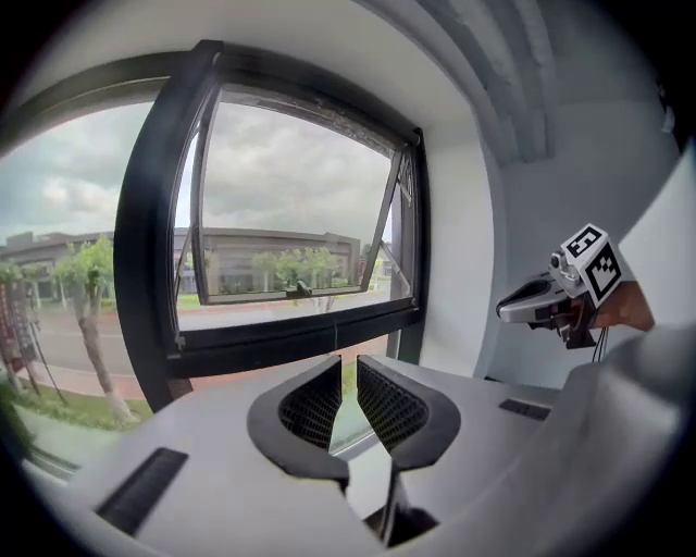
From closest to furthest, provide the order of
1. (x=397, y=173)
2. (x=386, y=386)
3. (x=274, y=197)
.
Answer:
(x=386, y=386)
(x=274, y=197)
(x=397, y=173)

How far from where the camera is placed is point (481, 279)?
0.491 m

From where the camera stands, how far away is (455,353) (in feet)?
1.843

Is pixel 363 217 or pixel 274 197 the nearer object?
pixel 274 197

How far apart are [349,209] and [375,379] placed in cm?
72.6

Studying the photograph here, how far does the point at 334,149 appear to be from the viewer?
1.843 ft

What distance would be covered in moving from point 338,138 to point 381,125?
178 millimetres

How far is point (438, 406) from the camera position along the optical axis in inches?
1.88

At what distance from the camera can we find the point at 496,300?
468mm

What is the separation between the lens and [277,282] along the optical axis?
0.646 m

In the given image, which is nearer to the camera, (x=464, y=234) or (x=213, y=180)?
(x=213, y=180)

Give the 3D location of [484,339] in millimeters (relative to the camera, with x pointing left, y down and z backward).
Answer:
(-494, 226, -477)

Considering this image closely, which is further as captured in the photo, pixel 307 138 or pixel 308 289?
pixel 308 289

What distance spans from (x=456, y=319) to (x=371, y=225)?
1.907 feet

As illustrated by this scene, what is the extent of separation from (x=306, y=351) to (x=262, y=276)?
34.9 cm

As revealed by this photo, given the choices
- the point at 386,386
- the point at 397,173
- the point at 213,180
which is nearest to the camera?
the point at 386,386

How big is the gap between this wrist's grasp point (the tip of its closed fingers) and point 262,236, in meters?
0.589

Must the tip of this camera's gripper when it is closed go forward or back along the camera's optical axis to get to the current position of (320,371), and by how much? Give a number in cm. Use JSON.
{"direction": "back", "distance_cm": 2.3}

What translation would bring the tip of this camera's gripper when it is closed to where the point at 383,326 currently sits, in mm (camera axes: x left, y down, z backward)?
(-121, 129, -479)

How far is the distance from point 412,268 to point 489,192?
42.3 cm

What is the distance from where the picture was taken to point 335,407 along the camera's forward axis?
0.095m

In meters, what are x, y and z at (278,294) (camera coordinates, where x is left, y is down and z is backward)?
(0.294, 0.070, -0.662)

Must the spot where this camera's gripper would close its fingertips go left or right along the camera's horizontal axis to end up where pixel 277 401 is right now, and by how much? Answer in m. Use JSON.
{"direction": "left", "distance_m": 0.037}

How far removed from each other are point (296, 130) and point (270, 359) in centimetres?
74.6

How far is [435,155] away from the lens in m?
0.583

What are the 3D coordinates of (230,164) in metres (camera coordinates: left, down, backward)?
(0.378, -0.361, -0.396)

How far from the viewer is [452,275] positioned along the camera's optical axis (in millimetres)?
582
